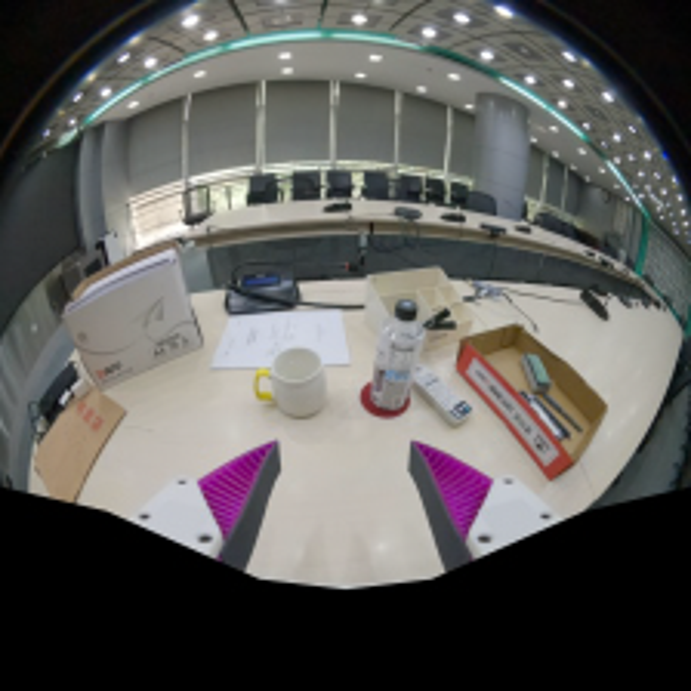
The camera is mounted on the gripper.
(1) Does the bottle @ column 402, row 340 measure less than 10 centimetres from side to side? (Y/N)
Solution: Y.
